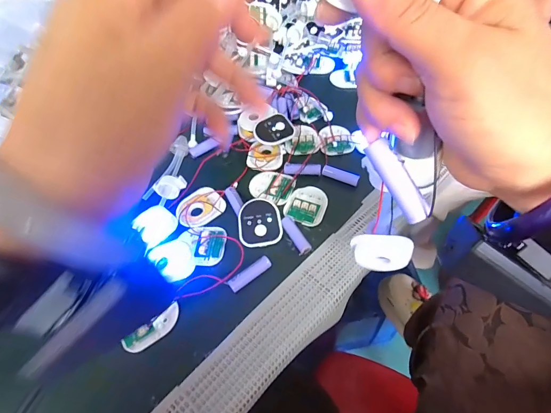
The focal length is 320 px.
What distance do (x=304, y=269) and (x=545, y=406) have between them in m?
0.228

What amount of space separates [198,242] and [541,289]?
0.319m

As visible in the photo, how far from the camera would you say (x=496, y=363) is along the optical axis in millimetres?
223

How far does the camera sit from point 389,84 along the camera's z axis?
14.1 centimetres

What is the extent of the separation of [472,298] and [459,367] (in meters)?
0.055

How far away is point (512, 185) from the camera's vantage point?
0.129 m

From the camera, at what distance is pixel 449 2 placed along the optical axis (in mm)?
120

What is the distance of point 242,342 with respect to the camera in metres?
0.321

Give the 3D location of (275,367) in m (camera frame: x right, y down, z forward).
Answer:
(0.001, 0.153, 0.309)

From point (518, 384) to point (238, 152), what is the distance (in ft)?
1.316

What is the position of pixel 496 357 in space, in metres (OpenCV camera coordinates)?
(0.162, 0.111, 0.223)

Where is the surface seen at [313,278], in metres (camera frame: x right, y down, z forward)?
(0.042, 0.079, 0.353)

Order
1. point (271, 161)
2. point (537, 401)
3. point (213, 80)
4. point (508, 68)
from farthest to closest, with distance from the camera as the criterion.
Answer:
point (213, 80) > point (271, 161) > point (537, 401) > point (508, 68)

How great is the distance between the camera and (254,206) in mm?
397

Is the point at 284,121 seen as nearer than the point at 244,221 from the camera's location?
No

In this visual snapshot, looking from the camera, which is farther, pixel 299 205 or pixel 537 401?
pixel 299 205

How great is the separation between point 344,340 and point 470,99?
0.998m

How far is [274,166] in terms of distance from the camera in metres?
0.453

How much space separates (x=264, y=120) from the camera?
0.483 m

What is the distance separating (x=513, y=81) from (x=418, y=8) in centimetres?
4.1

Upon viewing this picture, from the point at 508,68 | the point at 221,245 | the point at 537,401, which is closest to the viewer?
the point at 508,68

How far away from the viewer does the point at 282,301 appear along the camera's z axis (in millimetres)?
340

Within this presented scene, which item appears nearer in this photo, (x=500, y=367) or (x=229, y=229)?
(x=500, y=367)
